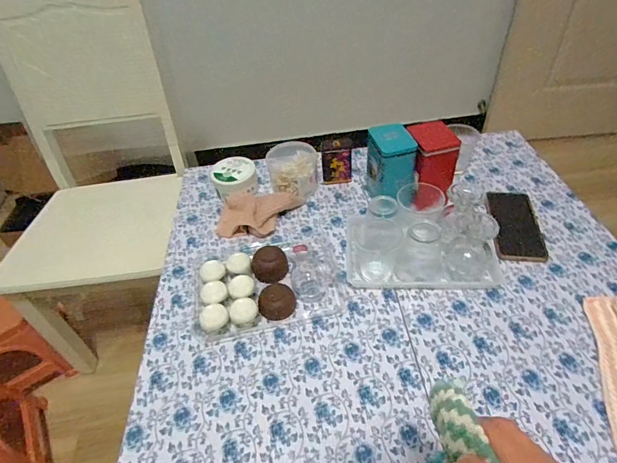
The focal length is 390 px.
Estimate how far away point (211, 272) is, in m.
0.63
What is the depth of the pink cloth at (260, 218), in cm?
74.3
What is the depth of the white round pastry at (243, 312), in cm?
58.1
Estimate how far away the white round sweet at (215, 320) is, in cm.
58.0
